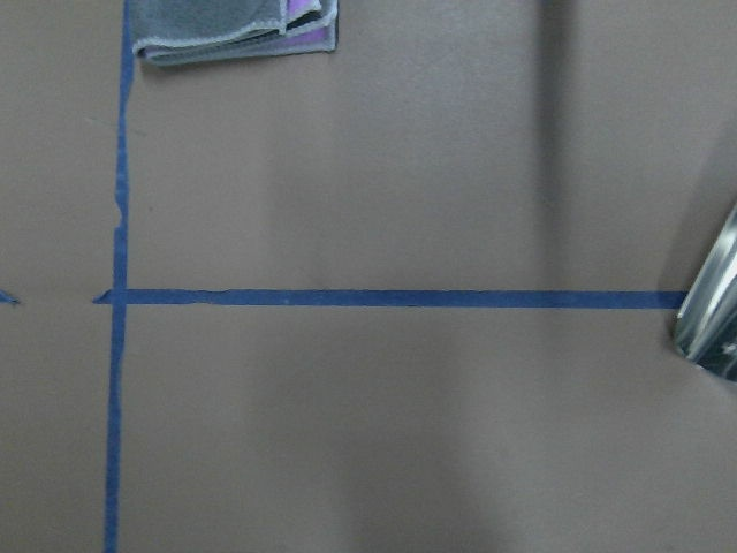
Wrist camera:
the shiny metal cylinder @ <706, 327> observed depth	28.8 cm
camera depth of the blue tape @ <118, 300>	35.0 cm
